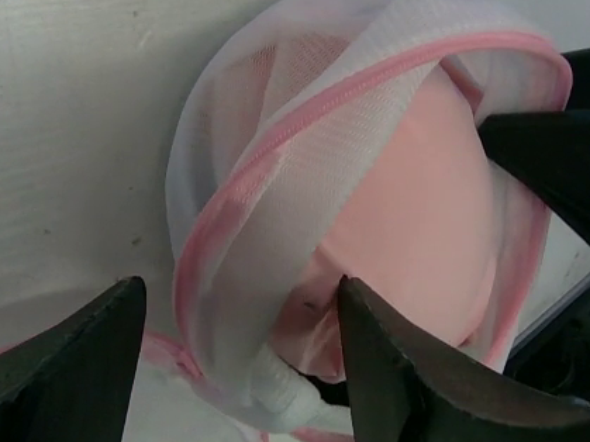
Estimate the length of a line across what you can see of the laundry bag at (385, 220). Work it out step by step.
True size ≈ 14.7 cm
Endpoints: (166, 184), (542, 246)
Size in the image = √((542 − 166)² + (246 − 184)²) = 381 px
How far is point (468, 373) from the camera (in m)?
0.084
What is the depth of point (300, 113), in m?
0.128
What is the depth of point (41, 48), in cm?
16.8
